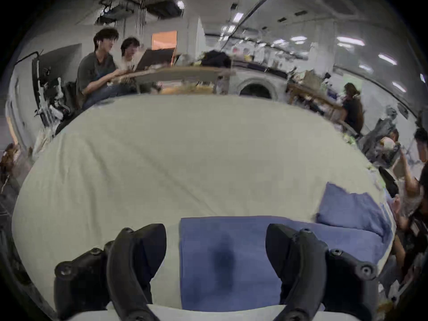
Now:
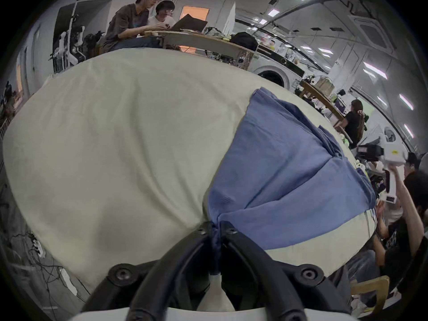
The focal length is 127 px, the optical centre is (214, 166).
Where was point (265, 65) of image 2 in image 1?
[246, 79]
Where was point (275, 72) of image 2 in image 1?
[258, 84]
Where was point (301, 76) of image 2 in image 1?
[285, 78]
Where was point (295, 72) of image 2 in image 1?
[278, 75]
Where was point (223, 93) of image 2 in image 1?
[191, 204]
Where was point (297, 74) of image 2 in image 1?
[281, 77]
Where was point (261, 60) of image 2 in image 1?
[239, 75]
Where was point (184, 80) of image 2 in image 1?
[141, 192]
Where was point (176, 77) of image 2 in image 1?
[131, 187]
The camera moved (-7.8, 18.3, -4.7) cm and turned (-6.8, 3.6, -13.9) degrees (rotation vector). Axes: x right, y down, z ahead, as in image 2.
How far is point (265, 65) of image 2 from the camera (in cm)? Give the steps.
In image 1: (246, 79)
Lens distortion: too large to triangulate
Depth by eye: about 92.3 cm
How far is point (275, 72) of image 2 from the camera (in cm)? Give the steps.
In image 1: (258, 84)
Lens distortion: too large to triangulate
Depth by eye: about 96.8 cm
